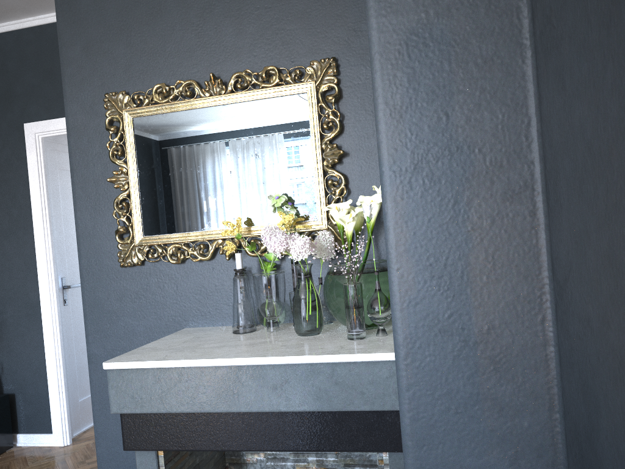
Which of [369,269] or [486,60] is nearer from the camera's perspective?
[486,60]

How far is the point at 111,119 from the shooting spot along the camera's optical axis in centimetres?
238

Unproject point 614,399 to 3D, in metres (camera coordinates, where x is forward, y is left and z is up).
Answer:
(0.68, -0.38, -0.20)

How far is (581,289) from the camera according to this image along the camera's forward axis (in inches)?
31.2

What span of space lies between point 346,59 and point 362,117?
0.80ft

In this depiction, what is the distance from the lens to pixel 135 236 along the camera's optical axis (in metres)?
2.36

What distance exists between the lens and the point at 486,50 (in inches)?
39.9

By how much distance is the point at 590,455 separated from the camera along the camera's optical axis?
2.70ft

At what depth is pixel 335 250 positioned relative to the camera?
2207mm

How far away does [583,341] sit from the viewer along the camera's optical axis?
0.81 m

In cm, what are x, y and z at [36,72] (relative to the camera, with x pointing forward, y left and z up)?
(379, 193, 119)

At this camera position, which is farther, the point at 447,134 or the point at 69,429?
the point at 69,429

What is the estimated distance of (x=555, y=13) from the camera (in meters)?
0.81

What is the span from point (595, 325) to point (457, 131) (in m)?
0.45

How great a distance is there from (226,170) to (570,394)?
167 centimetres

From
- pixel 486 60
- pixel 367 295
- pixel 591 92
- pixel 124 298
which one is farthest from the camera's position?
pixel 124 298

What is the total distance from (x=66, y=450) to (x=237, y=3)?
3133mm

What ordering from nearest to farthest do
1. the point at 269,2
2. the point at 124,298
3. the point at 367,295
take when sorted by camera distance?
the point at 367,295 < the point at 269,2 < the point at 124,298

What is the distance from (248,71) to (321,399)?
4.42ft

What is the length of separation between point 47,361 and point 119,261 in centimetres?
190

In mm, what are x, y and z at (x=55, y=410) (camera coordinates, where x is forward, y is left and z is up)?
(3803, 1808, -1172)

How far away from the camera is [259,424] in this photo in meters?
1.68
